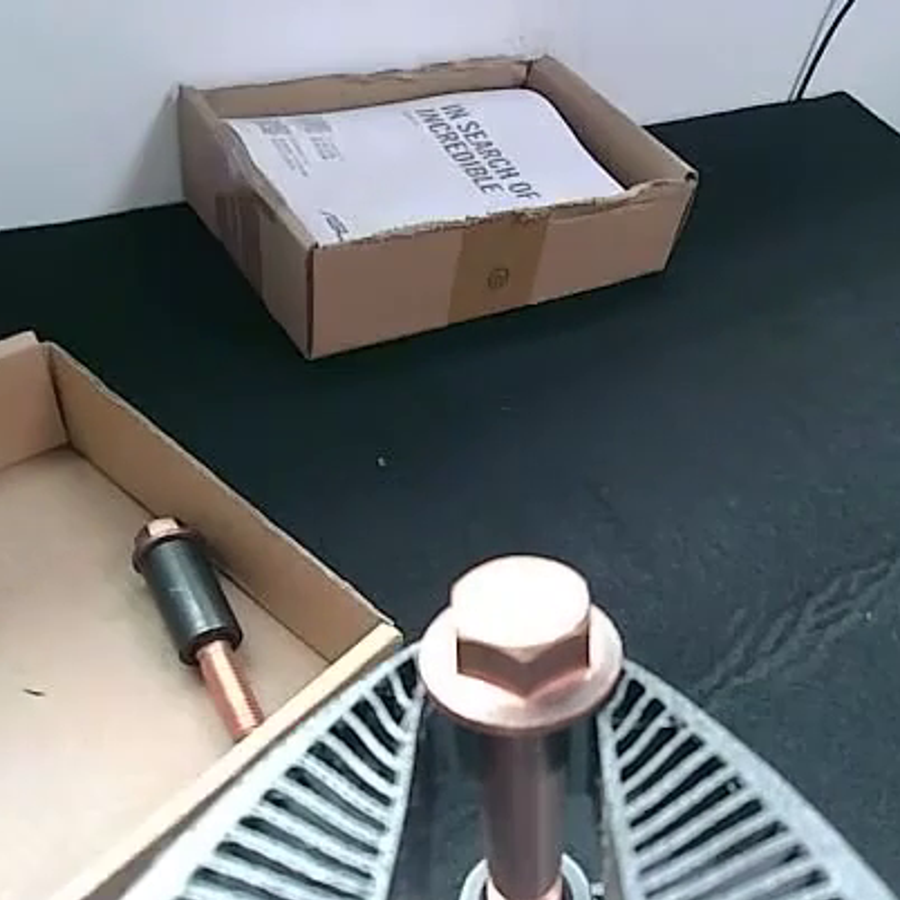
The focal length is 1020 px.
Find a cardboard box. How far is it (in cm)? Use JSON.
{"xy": [390, 285], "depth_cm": 38.4}
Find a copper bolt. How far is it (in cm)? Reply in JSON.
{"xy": [520, 659], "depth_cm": 11.0}
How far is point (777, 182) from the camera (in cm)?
62.7
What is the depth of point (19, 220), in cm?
39.1
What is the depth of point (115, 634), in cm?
27.9
